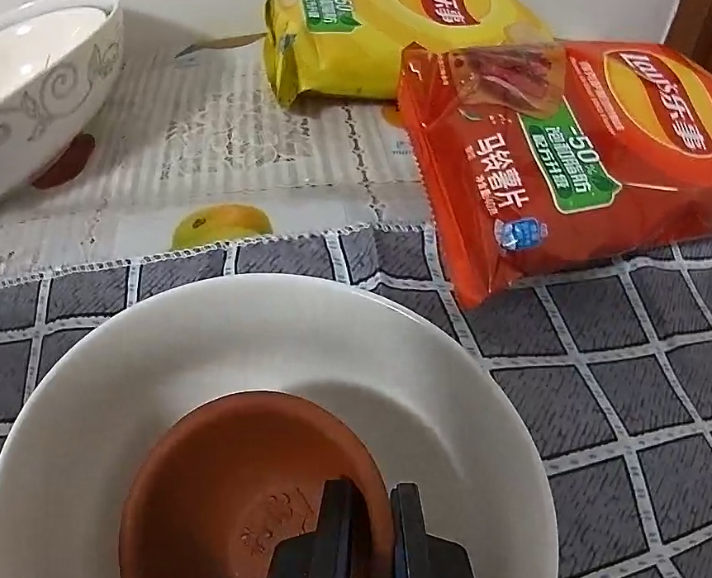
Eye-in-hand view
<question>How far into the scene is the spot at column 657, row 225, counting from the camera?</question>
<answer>Looks like 0.17m.</answer>
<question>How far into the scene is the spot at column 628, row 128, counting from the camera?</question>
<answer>Looks like 0.18m.</answer>
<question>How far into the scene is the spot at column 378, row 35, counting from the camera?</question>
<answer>Looks like 0.24m.</answer>
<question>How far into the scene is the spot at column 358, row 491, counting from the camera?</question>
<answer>Looks like 0.11m.</answer>
